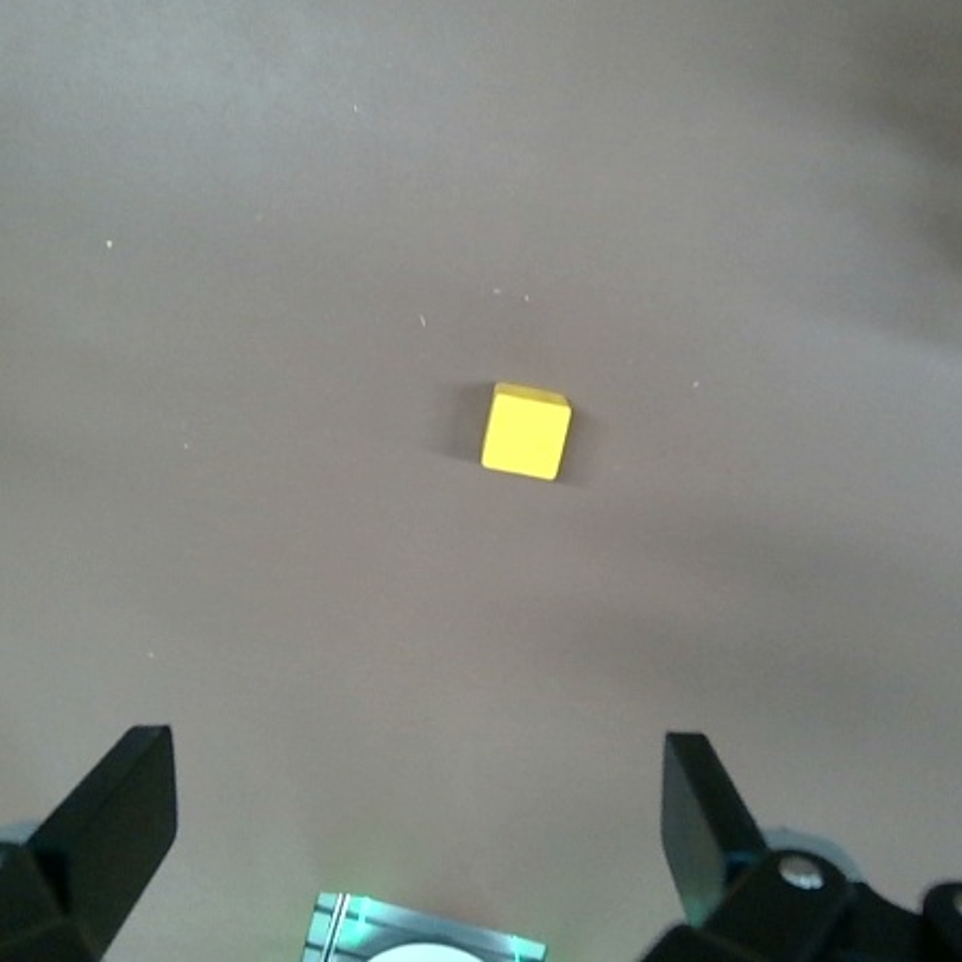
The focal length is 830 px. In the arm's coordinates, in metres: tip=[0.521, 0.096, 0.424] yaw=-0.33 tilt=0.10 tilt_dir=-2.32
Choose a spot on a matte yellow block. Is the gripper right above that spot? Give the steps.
Matte yellow block: at (527, 430)
Where the gripper would land: (485, 409)
Offset right in the picture: about 0.028 m
Offset up in the picture: about -0.008 m
Picture right, in the arm's axes = (cos(yaw), sin(yaw)) = (cos(-0.33), sin(-0.33)) = (0.946, -0.324)
Picture up, in the arm's axes = (-sin(yaw), cos(yaw)) = (0.324, 0.946)
Move = offset right * picture right + offset up * picture up = 0.028 * (0.946, -0.324) + (-0.008) * (0.324, 0.946) = (0.024, -0.017) m
New position = tip + move = (0.521, 0.096) + (0.024, -0.017) = (0.545, 0.079) m
Length of the move = sqrt(0.024^2 + (-0.017)^2) = 0.029 m
Lined up (within 0.02 m)? 0.029 >= 0.02, so no
